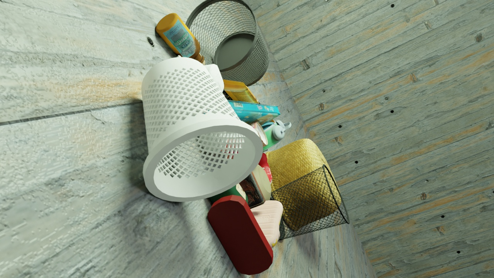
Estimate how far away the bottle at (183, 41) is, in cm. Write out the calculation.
Opposite edges: (164, 16), (203, 64)
Physical size ≈ 16.1 cm
Size in the image = sqrt((203 - 164)^2 + (64 - 16)^2) = 62 px
Focal length ≈ 350 px
Depth = focal length * physical size / size in the image = 350 * 16.1 / 62 = 90.9 cm
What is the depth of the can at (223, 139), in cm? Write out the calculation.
Opposite edges: (195, 139), (242, 144)
Physical size ≈ 11.6 cm
Size in the image = sqrt((242 - 195)^2 + (144 - 139)^2) = 47 px
Depth = focal length * physical size / size in the image = 350 * 11.6 / 47 = 86.4 cm
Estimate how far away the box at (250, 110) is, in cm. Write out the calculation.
Opposite edges: (231, 107), (280, 114)
Physical size ≈ 13.1 cm
Size in the image = sqrt((280 - 231)^2 + (114 - 107)^2) = 49 px
Depth = focal length * physical size / size in the image = 350 * 13.1 / 49 = 93.6 cm
